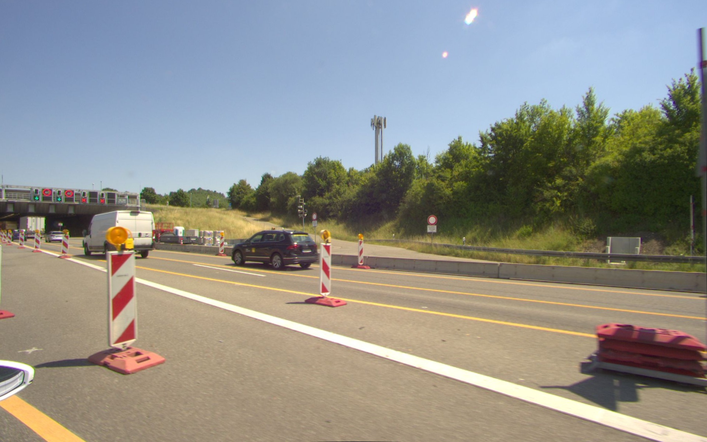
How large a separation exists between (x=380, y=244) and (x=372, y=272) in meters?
26.5

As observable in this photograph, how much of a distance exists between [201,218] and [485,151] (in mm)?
52796

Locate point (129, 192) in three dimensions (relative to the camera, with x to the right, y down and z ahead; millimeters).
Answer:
(-46188, -6924, 74191)

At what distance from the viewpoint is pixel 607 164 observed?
79.2 feet

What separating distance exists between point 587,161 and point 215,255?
2846 cm

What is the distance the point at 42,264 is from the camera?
1607cm

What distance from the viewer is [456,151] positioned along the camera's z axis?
41352mm

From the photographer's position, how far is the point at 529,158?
3199 centimetres

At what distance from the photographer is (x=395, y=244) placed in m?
39.1

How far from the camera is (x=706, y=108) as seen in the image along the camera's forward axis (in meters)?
3.71

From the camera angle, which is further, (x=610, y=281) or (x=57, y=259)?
(x=57, y=259)

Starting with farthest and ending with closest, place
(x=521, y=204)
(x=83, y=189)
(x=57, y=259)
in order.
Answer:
(x=83, y=189) → (x=521, y=204) → (x=57, y=259)

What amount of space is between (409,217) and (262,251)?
3178 centimetres

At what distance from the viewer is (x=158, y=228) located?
20.1 meters

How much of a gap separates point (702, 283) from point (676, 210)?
14220 mm

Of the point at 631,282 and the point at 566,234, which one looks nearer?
the point at 631,282

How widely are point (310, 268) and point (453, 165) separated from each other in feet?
95.4

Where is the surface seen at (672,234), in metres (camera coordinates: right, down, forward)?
(17.60, 0.34, 19.99)

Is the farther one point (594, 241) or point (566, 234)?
point (566, 234)

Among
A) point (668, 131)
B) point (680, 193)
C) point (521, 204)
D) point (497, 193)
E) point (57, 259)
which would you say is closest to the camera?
point (57, 259)

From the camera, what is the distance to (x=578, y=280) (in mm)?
11896

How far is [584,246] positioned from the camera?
2219 cm

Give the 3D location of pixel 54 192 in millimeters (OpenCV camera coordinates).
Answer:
(-54383, -6199, 65705)
